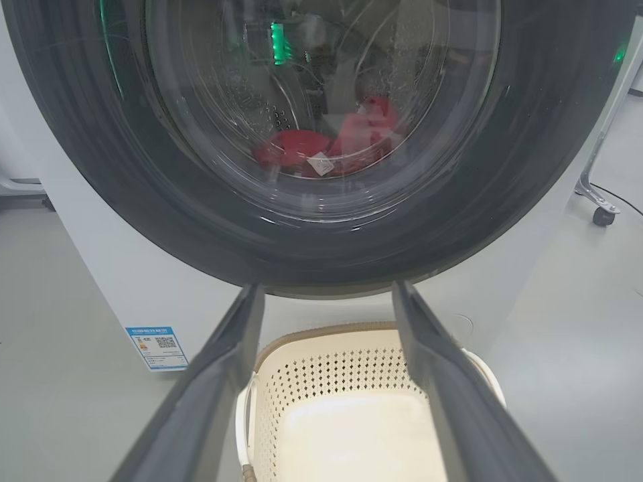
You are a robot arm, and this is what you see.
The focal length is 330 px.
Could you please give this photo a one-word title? Laundry
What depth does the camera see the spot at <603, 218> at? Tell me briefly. About 34.9 inches from the camera.
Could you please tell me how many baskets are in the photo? Just one
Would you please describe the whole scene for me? A white front-loading machine with a large, dark round door stands on a pale grey floor, and something red can be seen through the glass. A cream basket with small holes sits in front of it, between two blurry grey gripper fingers. A label with a blue top is stuck near the machine's lower left corner, and a metal leg with a wheel stands off to the right.
